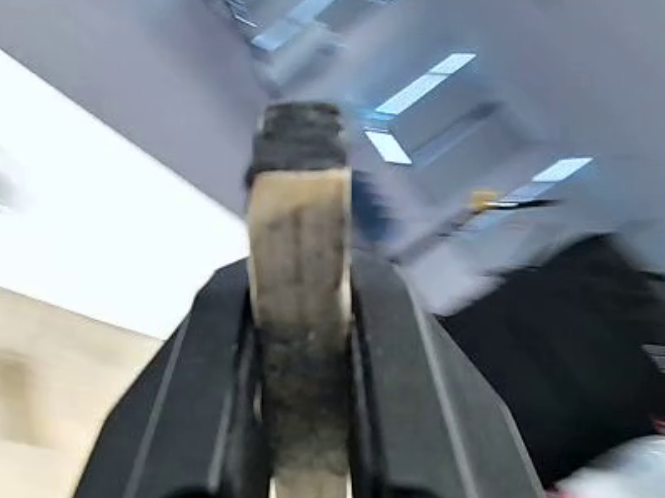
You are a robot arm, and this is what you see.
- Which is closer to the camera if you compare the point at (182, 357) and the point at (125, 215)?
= point at (182, 357)
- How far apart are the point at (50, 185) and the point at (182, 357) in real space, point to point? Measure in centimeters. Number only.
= 28.7
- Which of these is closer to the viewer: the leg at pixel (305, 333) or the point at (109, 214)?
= leg at pixel (305, 333)
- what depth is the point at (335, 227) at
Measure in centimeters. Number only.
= 6.3
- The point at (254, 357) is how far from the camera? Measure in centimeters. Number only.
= 6.8
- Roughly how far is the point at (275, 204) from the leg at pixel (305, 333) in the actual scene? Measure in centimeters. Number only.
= 1.9
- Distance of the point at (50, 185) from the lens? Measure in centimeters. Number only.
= 30.5
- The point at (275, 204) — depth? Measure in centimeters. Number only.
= 6.1
